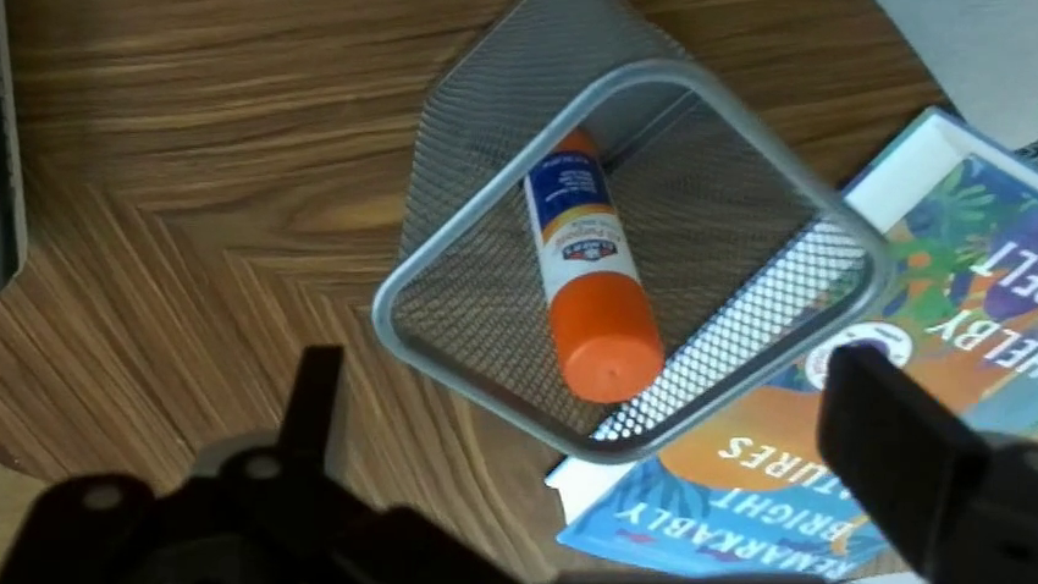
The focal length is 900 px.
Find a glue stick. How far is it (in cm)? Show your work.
Location: (609, 347)
Edge pixels: (543, 282), (631, 255)
Size in pixels = √((631 - 543)² + (282 - 255)²) = 92 px
Actual size ≈ 2.6 cm
Distance = focal length · actual size / size in pixels = 900 · 2.6 / 92 = 25.4 cm
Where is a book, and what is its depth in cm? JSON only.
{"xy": [1032, 314], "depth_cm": 32.3}
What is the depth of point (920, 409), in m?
0.131
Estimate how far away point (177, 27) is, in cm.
27.8
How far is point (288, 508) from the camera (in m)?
0.107
